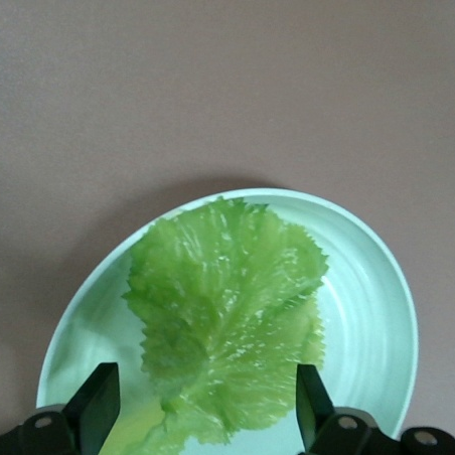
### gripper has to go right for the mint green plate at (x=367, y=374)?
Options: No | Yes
Yes

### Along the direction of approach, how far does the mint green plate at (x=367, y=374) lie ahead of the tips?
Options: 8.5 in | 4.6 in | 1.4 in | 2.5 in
2.5 in

